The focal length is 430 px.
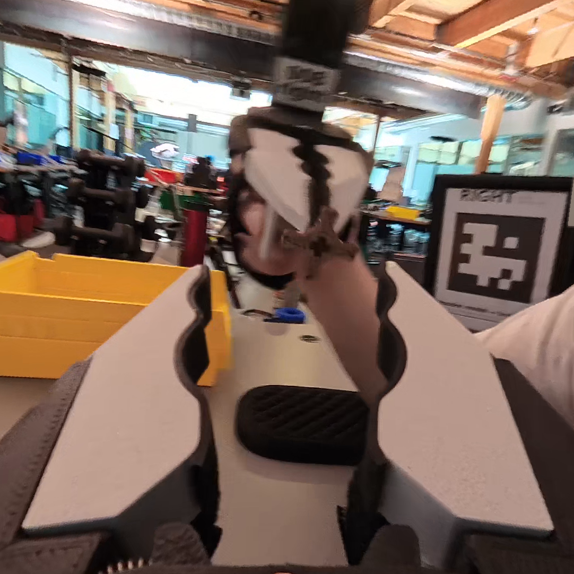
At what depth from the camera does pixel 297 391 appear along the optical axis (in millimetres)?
494

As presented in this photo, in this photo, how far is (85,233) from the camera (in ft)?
3.484

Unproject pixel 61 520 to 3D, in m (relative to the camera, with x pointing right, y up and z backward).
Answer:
(-0.033, -0.035, -0.062)

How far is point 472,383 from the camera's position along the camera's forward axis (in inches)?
3.27

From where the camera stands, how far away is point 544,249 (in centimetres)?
71.5

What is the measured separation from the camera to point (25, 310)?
1.490 ft

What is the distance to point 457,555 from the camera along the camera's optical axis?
61 mm

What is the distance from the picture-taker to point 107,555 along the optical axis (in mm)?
60

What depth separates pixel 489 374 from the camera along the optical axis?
0.085m

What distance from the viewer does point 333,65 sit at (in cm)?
27.7
